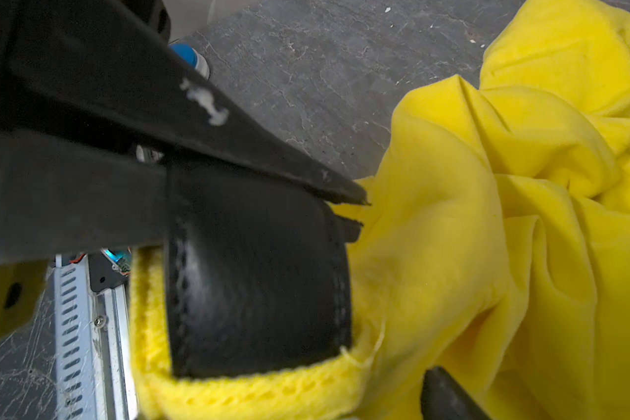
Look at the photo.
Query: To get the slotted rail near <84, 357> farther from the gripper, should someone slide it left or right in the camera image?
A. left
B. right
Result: A. left
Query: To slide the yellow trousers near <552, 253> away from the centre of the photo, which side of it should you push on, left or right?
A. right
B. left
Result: B. left
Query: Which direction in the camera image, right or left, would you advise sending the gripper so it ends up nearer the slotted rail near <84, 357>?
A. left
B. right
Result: A. left
